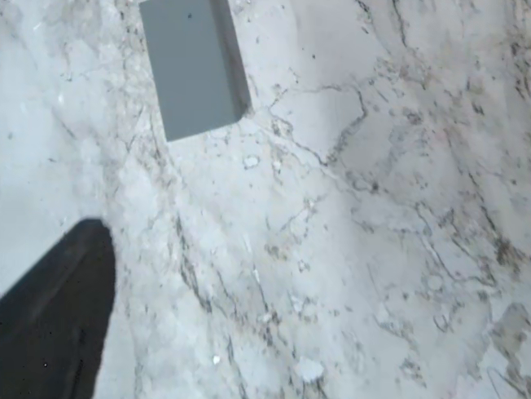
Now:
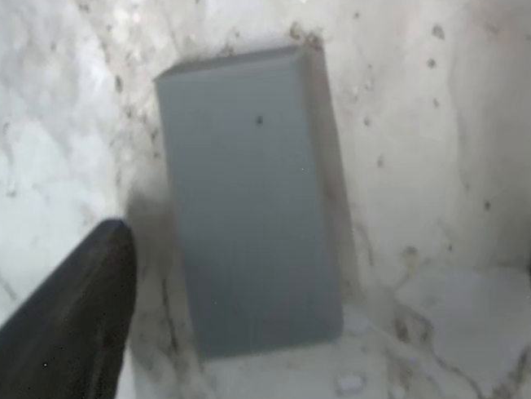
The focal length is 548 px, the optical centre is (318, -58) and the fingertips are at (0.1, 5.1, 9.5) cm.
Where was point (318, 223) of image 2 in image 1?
[222, 68]
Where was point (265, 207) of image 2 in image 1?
[195, 60]
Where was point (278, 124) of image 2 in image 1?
[199, 17]
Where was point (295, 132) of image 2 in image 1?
[207, 21]
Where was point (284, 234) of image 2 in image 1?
[204, 74]
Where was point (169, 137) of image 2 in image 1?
[148, 38]
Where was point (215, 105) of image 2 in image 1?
[167, 10]
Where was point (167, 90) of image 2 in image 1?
[144, 11]
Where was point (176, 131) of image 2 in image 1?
[150, 27]
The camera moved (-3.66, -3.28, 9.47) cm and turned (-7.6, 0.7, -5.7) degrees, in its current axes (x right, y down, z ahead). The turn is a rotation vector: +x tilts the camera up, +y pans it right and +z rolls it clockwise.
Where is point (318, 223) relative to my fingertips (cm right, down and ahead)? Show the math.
Match in image 1: (222, 68)
Lens distortion: small
Without the rotation = (222, 68) rotated by (7.6, -0.7, 5.7) degrees = (209, -17)
Parallax in y = -17 - 223 = -240 px
Pixels from centre = -17 - (-58) = 41 px
Depth = (focal length × move down - pixels from centre × move ahead) / parallax = (548 × (-3.28) - 41 × 9.47) / (-240) = (-1797.44 - 388.27) / (-240) = -2185.71 / (-240) = 9.1 cm
Right of the camera ≈ 0.0 cm
Down from the camera ≈ 4.3 cm
From the fingertips = (right, down, depth) - fingertips = (0.0, 4.3, 9.1) - (0.1, 5.1, 9.5) = (-0.1, -0.8, -0.4) cm
Would the fingertips close on that exact spot? yes
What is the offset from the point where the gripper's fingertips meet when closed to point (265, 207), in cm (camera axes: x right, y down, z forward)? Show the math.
Match in image 1: (195, 60)
Lens distortion: small
Without the rotation = (195, 60) rotated by (7.6, -0.7, 5.7) degrees = (183, -27)
Parallax in y = -27 - 207 = -234 px
Pixels from centre = -27 - (-58) = 31 px
Depth = (focal length × move down - pixels from centre × move ahead) / parallax = (548 × (-3.28) - 31 × 9.47) / (-234) = (-1797.44 - 293.57) / (-234) = -2091.01 / (-234) = 8.9 cm
Right of the camera ≈ -0.9 cm
Down from the camera ≈ 4.0 cm
From the fingertips = (right, down, depth) - fingertips = (-0.9, 4.0, 8.9) - (0.1, 5.1, 9.5) = (-1.0, -1.1, -0.6) cm
Would the fingertips close on that exact spot? maybe
